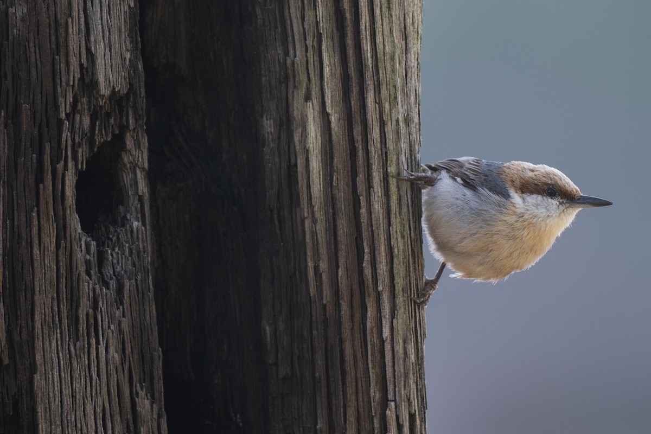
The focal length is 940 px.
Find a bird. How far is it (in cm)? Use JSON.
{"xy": [493, 215], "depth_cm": 41.9}
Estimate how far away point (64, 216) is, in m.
0.237
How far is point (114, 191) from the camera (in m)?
0.254
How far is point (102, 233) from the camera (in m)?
0.249
